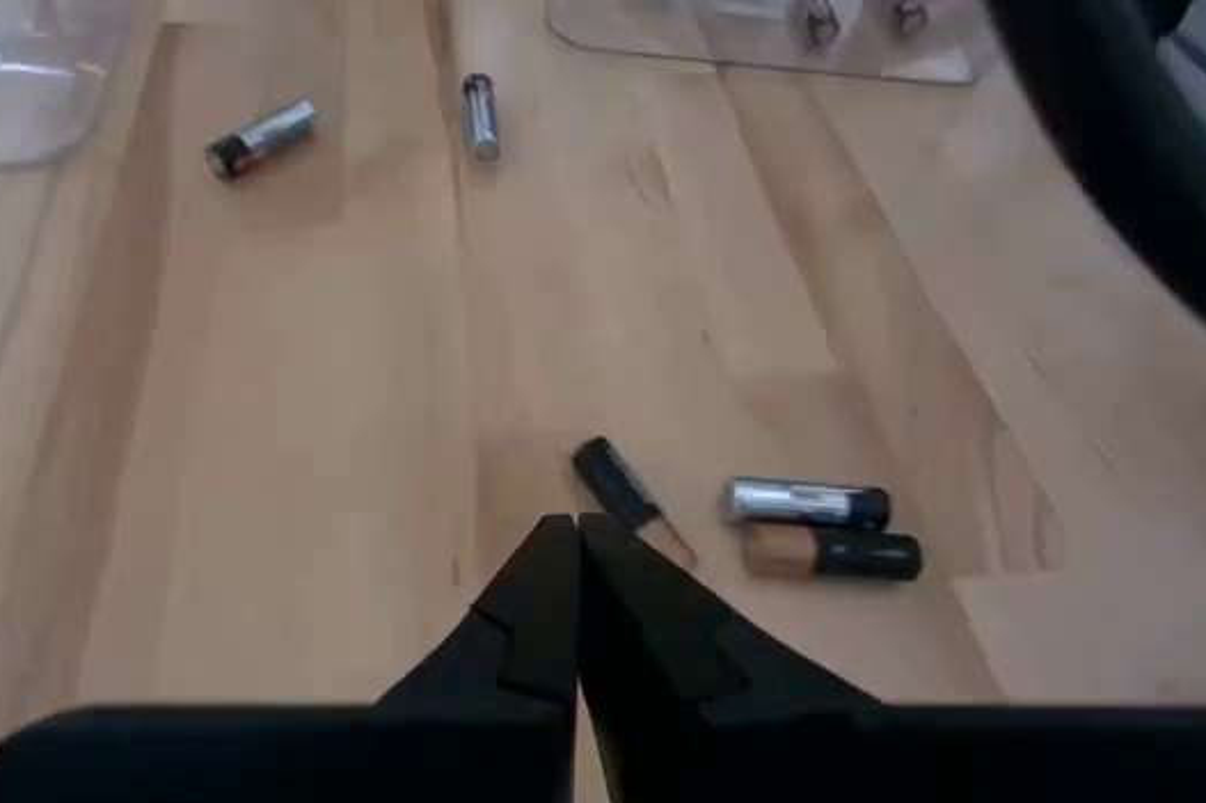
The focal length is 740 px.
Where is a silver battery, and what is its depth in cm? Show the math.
Pixel: (271, 136)
Opposite edges: (209, 166), (316, 113)
Size in the image = √((316 - 209)² + (166 - 113)²) = 119 px
Physical size ≈ 5.1 cm
Depth = focal length · physical size / size in the image = 740 · 5.1 / 119 = 31.7 cm
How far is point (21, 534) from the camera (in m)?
0.21
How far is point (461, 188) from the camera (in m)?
0.31
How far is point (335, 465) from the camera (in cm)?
23.3
